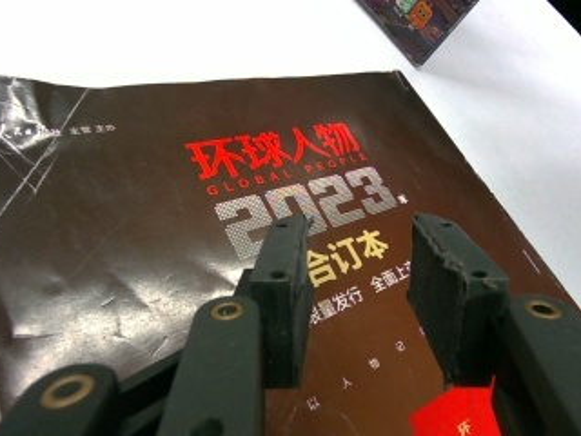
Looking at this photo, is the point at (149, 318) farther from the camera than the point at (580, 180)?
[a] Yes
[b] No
b
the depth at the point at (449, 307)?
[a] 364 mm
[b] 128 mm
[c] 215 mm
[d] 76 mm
d
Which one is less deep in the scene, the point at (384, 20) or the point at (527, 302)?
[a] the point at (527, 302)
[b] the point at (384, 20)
a
